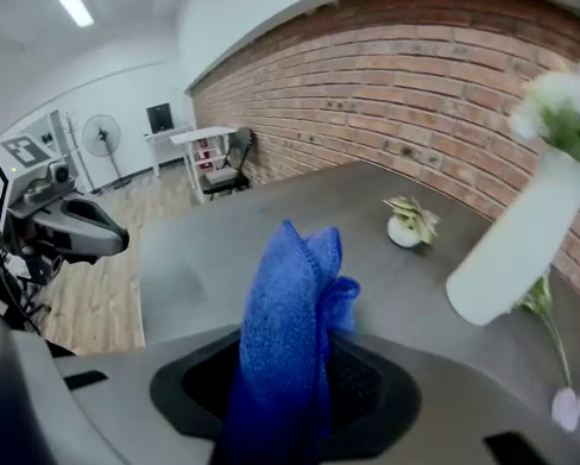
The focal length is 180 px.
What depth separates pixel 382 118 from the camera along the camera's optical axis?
56.4cm

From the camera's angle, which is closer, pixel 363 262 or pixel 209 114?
pixel 363 262

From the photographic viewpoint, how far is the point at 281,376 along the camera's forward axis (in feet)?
0.218

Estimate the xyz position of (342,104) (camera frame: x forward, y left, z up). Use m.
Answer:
(0.665, -0.229, 0.552)

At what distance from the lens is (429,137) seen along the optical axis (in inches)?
18.07

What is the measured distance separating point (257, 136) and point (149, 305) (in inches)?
56.72

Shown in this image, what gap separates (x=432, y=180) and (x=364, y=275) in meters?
0.506

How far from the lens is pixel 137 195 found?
230.1 centimetres

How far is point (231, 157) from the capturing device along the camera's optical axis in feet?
5.386

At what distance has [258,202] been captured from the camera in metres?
0.422

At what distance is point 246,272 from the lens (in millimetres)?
260

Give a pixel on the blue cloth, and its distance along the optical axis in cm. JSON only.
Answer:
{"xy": [284, 315], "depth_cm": 8.1}

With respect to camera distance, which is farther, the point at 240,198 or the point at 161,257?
the point at 240,198

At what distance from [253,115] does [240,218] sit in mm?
1292

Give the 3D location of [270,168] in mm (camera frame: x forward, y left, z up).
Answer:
(1364, 153, 507)

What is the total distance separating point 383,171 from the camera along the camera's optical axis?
1.989ft

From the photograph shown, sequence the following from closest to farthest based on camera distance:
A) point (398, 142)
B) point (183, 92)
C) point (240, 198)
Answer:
point (240, 198), point (398, 142), point (183, 92)

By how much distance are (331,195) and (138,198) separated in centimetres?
304.6
